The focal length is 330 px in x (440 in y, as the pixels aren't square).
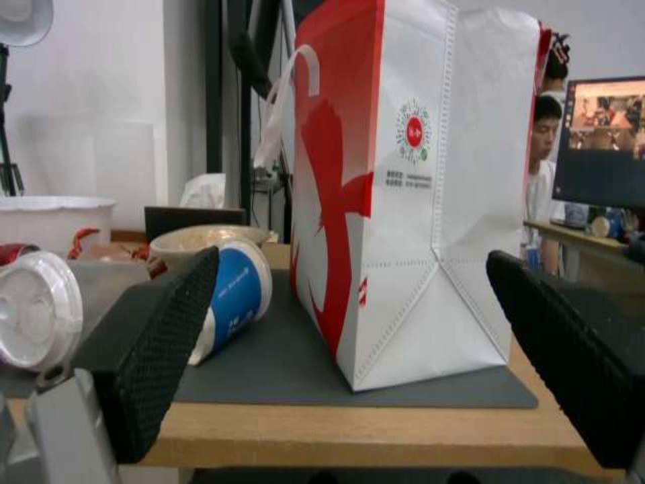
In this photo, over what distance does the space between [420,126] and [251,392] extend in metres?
0.233

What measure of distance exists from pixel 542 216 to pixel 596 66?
1.694 meters

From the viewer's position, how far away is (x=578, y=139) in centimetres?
125.2

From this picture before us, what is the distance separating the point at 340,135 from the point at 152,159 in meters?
0.653

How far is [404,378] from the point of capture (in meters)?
0.307

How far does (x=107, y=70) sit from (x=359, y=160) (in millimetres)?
826

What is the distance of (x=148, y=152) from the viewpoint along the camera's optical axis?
787 millimetres

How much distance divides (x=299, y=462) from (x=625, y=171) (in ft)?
4.754

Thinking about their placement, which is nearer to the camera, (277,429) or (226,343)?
(277,429)

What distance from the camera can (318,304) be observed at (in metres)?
0.369

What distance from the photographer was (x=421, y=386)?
305 mm

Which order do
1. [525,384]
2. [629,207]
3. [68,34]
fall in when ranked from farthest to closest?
[629,207] > [68,34] > [525,384]

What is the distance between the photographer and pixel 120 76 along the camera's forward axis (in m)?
0.812

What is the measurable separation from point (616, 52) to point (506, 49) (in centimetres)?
341.0

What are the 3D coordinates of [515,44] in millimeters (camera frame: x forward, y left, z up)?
(305, -182, 144)

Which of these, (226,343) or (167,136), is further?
(167,136)

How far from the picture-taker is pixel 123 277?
372 millimetres

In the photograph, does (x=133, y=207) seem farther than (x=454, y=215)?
Yes

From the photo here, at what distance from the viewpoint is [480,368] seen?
33.3cm

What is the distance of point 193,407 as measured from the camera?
0.272 meters

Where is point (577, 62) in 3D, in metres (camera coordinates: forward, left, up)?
(2.641, -2.079, 1.129)

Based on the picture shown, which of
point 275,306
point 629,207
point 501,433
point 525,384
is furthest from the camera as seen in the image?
point 629,207

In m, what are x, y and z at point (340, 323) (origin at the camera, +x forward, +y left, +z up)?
(0.316, -0.016, -0.057)
